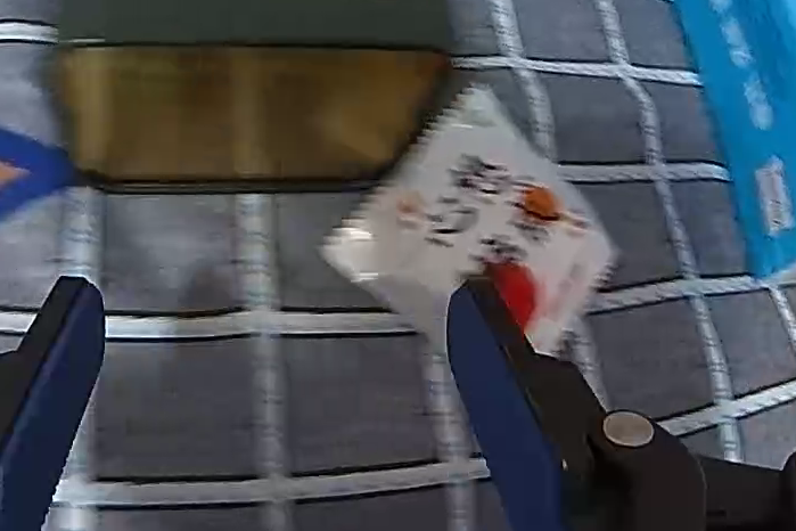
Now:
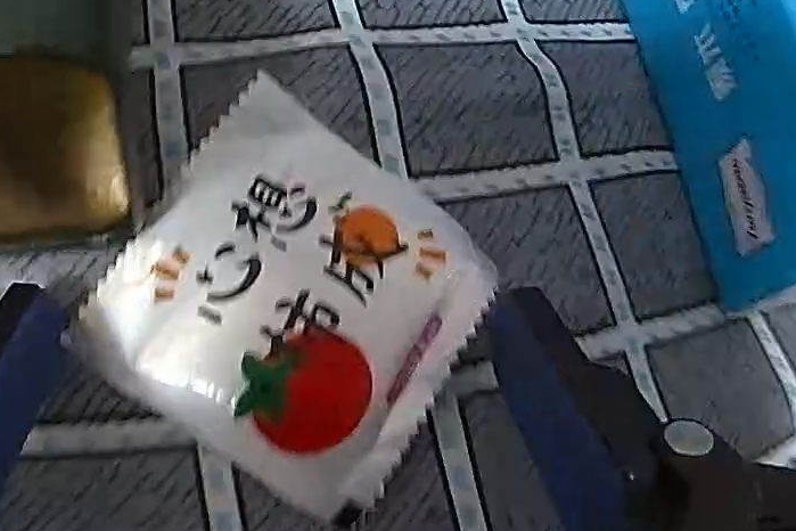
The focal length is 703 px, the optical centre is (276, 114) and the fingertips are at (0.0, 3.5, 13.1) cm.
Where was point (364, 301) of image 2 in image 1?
[537, 247]
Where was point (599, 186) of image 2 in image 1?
[675, 183]
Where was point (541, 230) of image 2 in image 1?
[635, 208]
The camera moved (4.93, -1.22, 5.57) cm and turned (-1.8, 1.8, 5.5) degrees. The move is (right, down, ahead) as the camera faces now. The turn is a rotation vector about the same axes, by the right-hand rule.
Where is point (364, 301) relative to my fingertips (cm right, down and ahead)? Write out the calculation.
Match in image 1: (537, 247)
Lens distortion: too large to triangulate
Depth by eye ≈ 12.4 cm
Right of the camera = (x − centre x) × depth ÷ focal length = (364 − 276) × 12.4 ÷ 703 = 1.6 cm
Down from the camera = (y − centre y) × depth ÷ focal length = (301 − 114) × 12.4 ÷ 703 = 3.3 cm
From the fingertips = (right, down, depth) − fingertips = (1.6, 3.3, 12.4) − (0.0, 3.5, 13.1) = (1.6, -0.2, -0.7) cm
Between the fingers? yes
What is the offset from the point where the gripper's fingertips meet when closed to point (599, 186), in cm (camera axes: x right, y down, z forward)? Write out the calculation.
Match in image 1: (675, 183)
Lens distortion: large, but it mostly cancels out here
Corrected for the turn = (675, 183) rotated by (1.8, -1.8, -5.5) degrees = (649, 123)
Shift in y = 123 − 186 = -63 px
Pixels from centre = 123 − 114 = 9 px
Depth = (focal length × move down − pixels from centre × move ahead) ÷ shift = (703 × (-1.22) − 9 × 5.57) ÷ (-63) = (-857.66 − 50.13) ÷ (-63) = -907.79 ÷ (-63) = 14.4 cm
Right of the camera ≈ 7.2 cm
Down from the camera ≈ 1.6 cm
From the fingertips = (right, down, depth) − fingertips = (7.2, 1.6, 14.4) − (0.0, 3.5, 13.1) = (7.2, -1.9, 1.3) cm
Between the fingers? no
